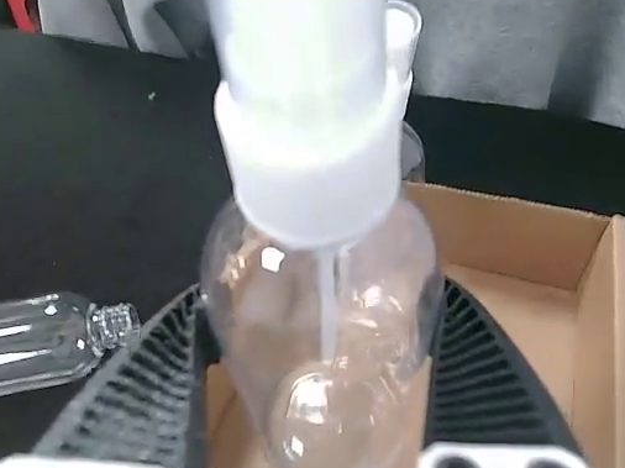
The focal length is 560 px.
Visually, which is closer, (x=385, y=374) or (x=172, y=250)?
(x=385, y=374)

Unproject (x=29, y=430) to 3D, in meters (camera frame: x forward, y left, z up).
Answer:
(0.254, 0.125, -0.087)

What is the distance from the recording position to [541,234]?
0.836ft

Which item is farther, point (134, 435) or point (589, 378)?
point (589, 378)

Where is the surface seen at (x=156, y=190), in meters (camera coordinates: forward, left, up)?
(0.355, 0.099, 0.027)

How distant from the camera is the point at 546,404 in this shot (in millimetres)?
90

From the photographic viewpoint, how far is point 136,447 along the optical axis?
0.08 m

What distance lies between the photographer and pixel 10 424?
257 millimetres

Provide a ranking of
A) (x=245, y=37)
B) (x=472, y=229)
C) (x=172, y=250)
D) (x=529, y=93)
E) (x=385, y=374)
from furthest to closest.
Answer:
(x=529, y=93) > (x=172, y=250) > (x=472, y=229) > (x=385, y=374) > (x=245, y=37)

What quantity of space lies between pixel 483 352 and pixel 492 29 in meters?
0.33

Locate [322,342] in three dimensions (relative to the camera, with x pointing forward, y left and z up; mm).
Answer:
(98, -2, -19)

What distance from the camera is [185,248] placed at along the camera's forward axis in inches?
12.51

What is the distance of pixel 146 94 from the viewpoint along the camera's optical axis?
0.44 m

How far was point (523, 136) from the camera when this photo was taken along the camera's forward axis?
0.36m

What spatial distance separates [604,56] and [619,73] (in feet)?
0.05

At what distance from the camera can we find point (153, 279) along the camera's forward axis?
0.30 metres

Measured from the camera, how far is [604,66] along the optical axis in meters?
0.36

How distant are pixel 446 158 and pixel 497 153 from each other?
31 mm

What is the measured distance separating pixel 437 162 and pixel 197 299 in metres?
0.27

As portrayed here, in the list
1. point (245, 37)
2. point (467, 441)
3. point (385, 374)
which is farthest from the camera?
point (385, 374)

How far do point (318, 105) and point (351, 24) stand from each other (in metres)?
0.01

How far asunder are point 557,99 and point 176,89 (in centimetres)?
28.4

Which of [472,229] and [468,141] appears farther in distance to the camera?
[468,141]
